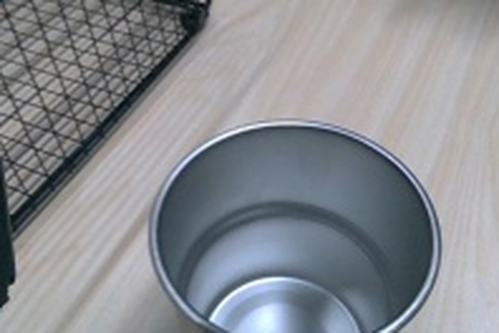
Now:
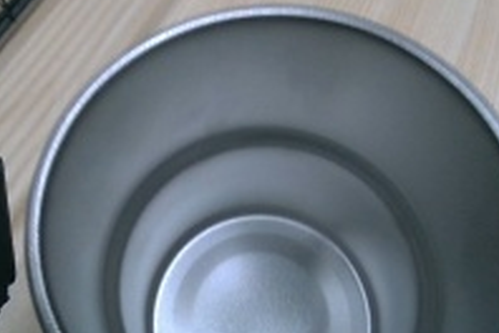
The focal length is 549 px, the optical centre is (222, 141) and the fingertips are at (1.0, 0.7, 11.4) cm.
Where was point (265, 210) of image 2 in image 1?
[287, 274]
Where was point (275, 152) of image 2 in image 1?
[293, 222]
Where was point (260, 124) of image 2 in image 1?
[283, 200]
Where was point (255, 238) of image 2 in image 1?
[279, 293]
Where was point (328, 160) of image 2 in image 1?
[328, 226]
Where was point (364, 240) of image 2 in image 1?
[354, 290]
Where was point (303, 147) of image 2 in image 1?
[312, 217]
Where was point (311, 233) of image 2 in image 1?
[318, 290]
